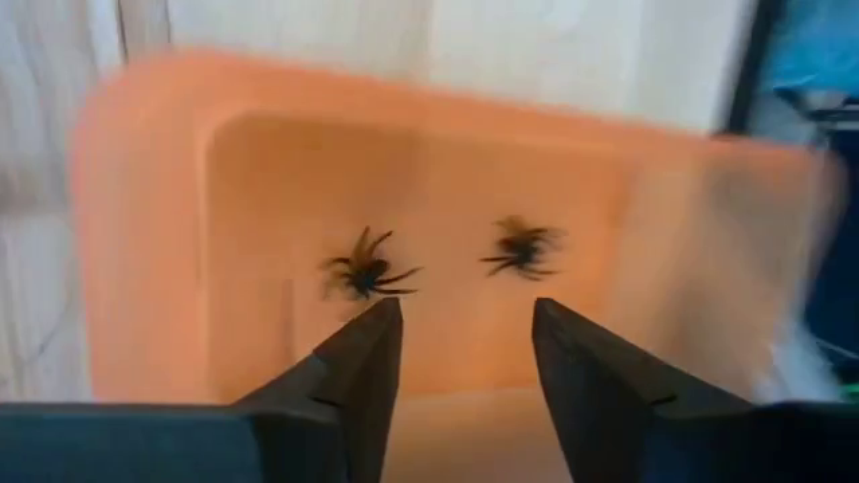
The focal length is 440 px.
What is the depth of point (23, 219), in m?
0.127
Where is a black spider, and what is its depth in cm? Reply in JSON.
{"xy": [526, 240], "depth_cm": 19.1}
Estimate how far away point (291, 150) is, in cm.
14.7
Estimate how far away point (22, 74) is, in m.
0.118
